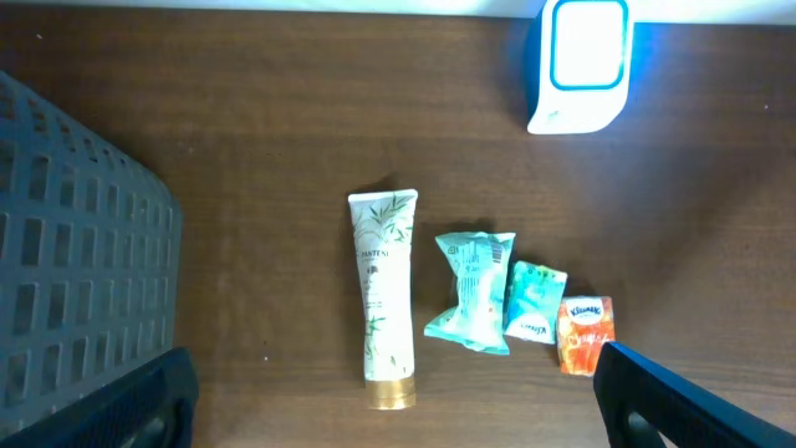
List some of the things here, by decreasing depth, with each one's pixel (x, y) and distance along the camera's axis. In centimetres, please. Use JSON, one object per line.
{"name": "orange tissue packet", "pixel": [583, 324], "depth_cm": 40.9}
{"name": "white cosmetic tube", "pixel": [383, 223], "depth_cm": 40.7}
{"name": "light blue plastic packet", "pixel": [535, 293], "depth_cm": 40.2}
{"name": "light blue plastic packet", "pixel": [479, 263], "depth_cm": 39.3}
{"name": "white electronic device", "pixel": [578, 52], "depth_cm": 39.1}
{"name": "gray plastic basket", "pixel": [90, 237], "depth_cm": 27.9}

